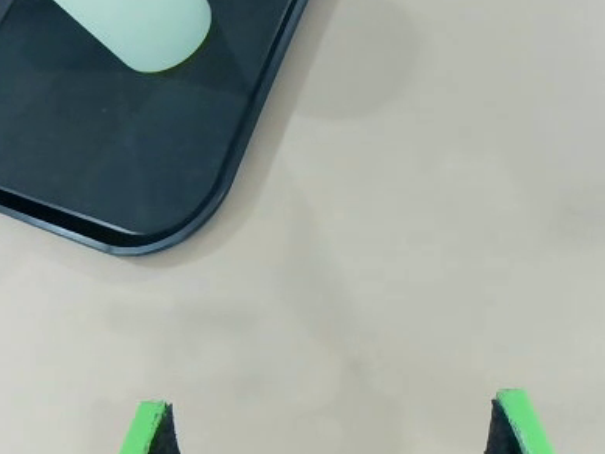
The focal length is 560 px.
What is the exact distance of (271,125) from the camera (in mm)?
316

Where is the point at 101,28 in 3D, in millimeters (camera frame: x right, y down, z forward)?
(-112, -111, 287)

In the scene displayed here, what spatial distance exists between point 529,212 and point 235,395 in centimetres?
18.0

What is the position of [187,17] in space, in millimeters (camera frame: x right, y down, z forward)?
(-68, -122, 310)

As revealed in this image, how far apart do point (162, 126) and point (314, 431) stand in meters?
0.195

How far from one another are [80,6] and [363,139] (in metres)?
0.167

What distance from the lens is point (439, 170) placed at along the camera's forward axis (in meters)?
0.291

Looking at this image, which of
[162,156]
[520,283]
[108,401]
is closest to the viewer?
[520,283]

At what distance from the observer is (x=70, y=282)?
0.319m

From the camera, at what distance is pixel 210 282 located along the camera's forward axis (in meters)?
0.300

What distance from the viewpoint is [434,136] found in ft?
0.971

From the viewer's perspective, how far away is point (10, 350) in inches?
12.50

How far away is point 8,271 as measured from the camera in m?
0.331

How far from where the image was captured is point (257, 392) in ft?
0.921

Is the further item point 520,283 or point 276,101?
point 276,101

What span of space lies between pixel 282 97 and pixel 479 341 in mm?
174

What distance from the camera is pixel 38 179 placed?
0.339 meters

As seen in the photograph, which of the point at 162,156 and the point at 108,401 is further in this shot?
the point at 162,156

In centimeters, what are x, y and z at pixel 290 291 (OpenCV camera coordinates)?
(-0.7, 3.3, 29.1)

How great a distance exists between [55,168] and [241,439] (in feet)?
0.671

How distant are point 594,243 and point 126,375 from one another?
0.862 feet

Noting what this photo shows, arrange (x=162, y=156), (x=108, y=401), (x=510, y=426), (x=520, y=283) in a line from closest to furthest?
(x=510, y=426), (x=520, y=283), (x=108, y=401), (x=162, y=156)

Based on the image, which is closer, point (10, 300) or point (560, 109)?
point (560, 109)
